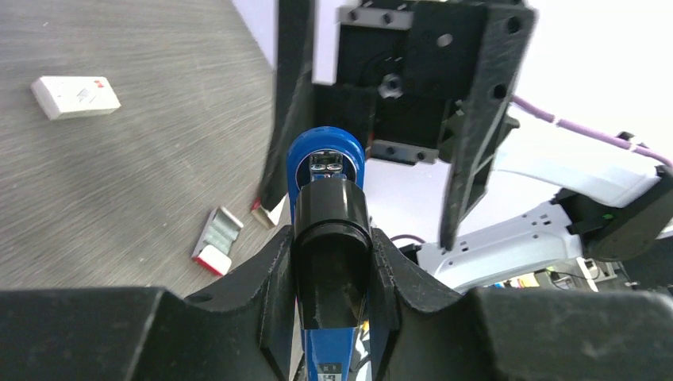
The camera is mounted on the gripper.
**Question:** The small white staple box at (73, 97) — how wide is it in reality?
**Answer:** Approx. 36 mm

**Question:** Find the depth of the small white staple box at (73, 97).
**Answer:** Approx. 284 mm

